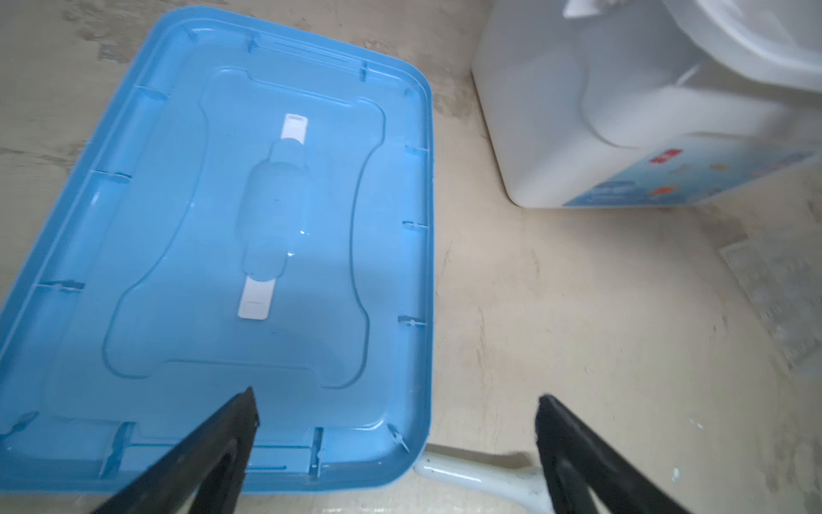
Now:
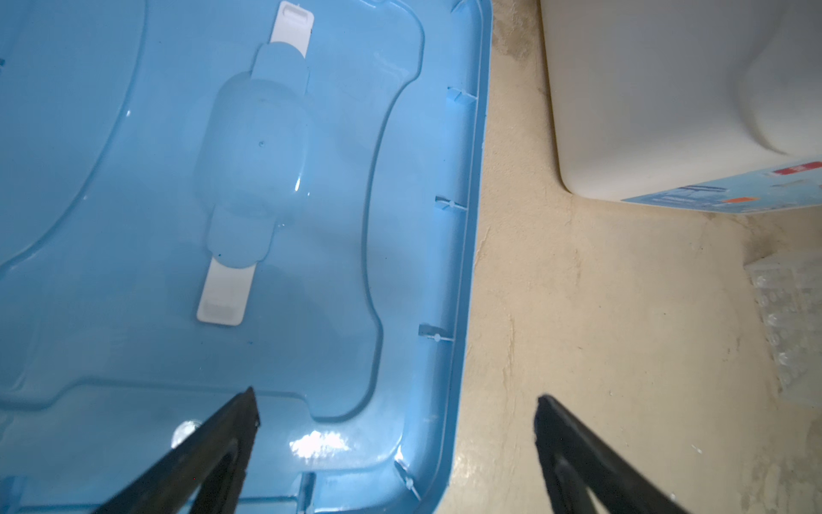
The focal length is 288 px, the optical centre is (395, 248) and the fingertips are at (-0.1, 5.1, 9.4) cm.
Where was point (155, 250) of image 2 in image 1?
[212, 274]
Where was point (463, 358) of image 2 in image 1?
[433, 337]
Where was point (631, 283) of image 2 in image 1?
[591, 273]
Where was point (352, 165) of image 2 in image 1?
[338, 209]
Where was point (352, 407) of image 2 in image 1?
[350, 378]
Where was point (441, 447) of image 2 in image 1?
[423, 409]
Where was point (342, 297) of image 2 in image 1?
[337, 298]
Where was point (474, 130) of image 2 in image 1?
[428, 171]
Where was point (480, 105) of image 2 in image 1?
[430, 154]
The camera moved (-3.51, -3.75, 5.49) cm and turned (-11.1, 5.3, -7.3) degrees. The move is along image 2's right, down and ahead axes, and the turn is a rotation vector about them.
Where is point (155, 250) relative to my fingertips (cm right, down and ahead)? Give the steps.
Match in image 1: (212, 274)
Lens distortion: small
Without the rotation = (212, 274) rotated by (11.1, -5.3, 7.3) degrees = (172, 191)
Disparity in y = 191 − 250 = -59 px
Pixels from centre = 191 − 248 = -57 px
Depth = (focal length × move down − pixels from centre × move ahead) ÷ disparity = (288 × (-3.75) − (-57) × 5.49) ÷ (-59) = (-1080 − (-312.93)) ÷ (-59) = -767.07 ÷ (-59) = 13.0 cm
Right of the camera = (x − centre x) × depth ÷ focal length = (155 − 395) × 13.0 ÷ 288 = -10.8 cm
Down from the camera = (y − centre y) × depth ÷ focal length = (250 − 248) × 13.0 ÷ 288 = 0.1 cm
Offset = (right, down, depth) − fingertips = (-10.8, 0.1, 13.0) − (-0.1, 5.1, 9.4) = (-10.7, -5.0, 3.6) cm
Would the fingertips close on that exact spot? no
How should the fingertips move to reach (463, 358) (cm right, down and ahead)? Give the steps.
Match in image 1: (433, 337)
Lens distortion: small
Without the rotation = (433, 337) rotated by (11.1, -5.3, 7.3) degrees = (398, 281)
Disparity in y = 281 − 358 = -77 px
Pixels from centre = 281 − 248 = 33 px
Depth = (focal length × move down − pixels from centre × move ahead) ÷ disparity = (288 × (-3.75) − 33 × 5.49) ÷ (-77) = (-1080 − 181.17) ÷ (-77) = -1261.17 ÷ (-77) = 16.4 cm
Right of the camera ≈ 3.9 cm
Down from the camera ≈ 5.9 cm
Offset = (right, down, depth) − fingertips = (3.9, 5.9, 16.4) − (-0.1, 5.1, 9.4) = (4.0, 0.8, 7.0) cm
Would the fingertips close on that exact spot? no
